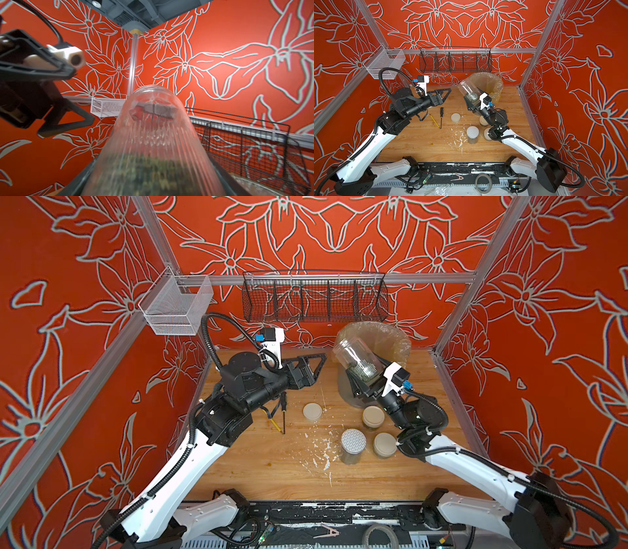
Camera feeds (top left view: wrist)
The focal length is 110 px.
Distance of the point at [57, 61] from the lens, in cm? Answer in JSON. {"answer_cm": 15.9}
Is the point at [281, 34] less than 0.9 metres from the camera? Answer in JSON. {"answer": true}
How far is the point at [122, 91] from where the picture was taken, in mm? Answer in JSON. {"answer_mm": 860}
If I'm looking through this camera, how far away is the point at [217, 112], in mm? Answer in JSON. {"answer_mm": 456}
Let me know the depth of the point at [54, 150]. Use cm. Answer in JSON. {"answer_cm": 56.8}
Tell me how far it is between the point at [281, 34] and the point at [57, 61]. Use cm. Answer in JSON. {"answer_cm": 63.9}
